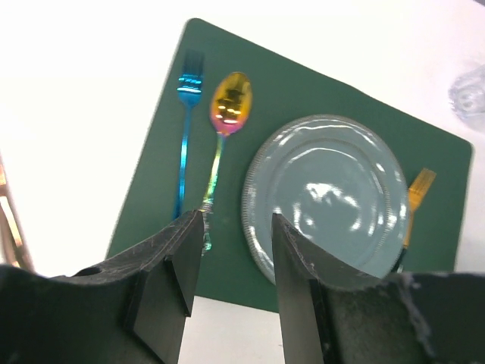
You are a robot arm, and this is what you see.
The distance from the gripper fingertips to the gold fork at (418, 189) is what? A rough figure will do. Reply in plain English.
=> Straight-line range from the fingertips to the gold fork at (418, 189): 0.35 m.
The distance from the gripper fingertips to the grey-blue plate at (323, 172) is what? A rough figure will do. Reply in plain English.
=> Straight-line range from the fingertips to the grey-blue plate at (323, 172): 0.24 m.
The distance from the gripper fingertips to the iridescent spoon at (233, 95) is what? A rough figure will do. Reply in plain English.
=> Straight-line range from the fingertips to the iridescent spoon at (233, 95): 0.20 m.
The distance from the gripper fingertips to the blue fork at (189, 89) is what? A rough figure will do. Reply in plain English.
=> Straight-line range from the fingertips to the blue fork at (189, 89): 0.22 m.
